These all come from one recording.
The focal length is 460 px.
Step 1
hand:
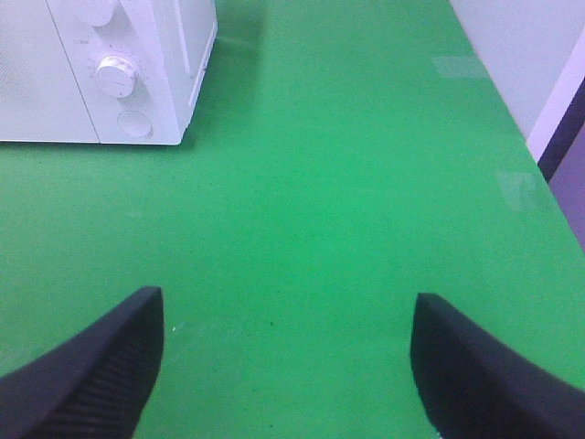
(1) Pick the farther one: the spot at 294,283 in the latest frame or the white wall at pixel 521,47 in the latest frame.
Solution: The white wall at pixel 521,47 in the latest frame.
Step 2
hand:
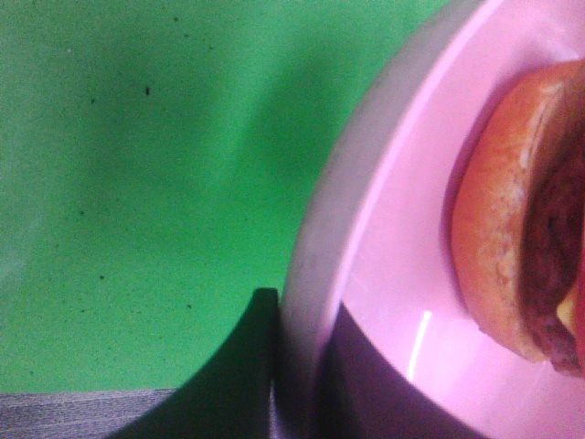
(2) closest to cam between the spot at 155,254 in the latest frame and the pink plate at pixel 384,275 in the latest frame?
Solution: The pink plate at pixel 384,275 in the latest frame.
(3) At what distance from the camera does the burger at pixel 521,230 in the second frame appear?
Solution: 14 cm.
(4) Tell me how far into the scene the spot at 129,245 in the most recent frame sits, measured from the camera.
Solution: 19 cm.
